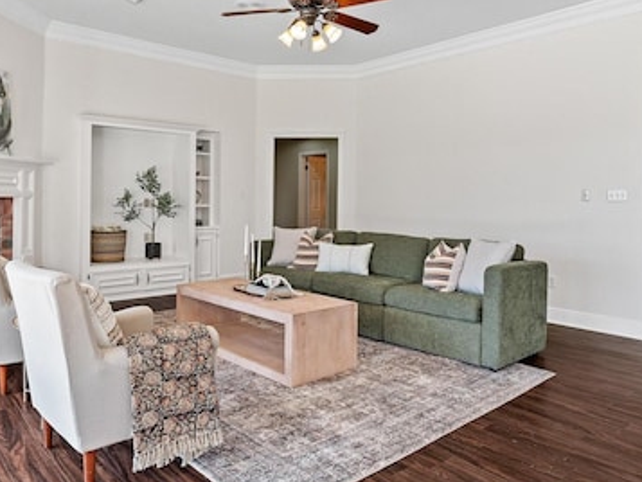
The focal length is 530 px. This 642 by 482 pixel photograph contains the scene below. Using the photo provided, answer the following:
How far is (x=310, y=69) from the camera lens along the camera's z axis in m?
6.97

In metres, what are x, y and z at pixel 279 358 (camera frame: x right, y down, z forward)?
(-0.29, 0.80, 3.74)

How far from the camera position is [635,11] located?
4.55 metres

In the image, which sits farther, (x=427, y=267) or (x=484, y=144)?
(x=484, y=144)

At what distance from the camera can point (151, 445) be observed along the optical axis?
2313mm

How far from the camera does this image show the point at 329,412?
10.1 ft

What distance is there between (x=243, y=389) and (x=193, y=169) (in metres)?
3.71

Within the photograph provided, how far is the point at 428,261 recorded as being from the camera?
448 centimetres

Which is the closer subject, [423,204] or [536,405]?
[536,405]

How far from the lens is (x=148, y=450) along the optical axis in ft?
7.56

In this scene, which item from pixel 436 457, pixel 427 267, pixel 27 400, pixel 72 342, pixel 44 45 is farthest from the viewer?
pixel 44 45

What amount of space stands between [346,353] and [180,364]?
5.12 ft

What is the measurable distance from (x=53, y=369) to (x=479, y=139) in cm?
486

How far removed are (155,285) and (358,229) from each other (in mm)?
2727

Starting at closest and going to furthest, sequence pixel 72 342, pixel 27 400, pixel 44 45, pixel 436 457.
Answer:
pixel 72 342 → pixel 436 457 → pixel 27 400 → pixel 44 45

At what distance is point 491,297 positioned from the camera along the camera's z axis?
378cm

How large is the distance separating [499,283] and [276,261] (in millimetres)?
2603

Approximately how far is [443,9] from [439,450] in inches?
154

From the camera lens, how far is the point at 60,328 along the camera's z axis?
2067mm

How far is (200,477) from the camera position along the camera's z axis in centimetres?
240

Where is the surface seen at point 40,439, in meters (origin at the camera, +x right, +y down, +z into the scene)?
(-1.40, 0.98, 2.70)

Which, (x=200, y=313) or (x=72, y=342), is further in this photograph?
(x=200, y=313)

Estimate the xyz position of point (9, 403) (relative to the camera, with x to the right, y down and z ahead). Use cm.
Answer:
(-182, 94, 314)
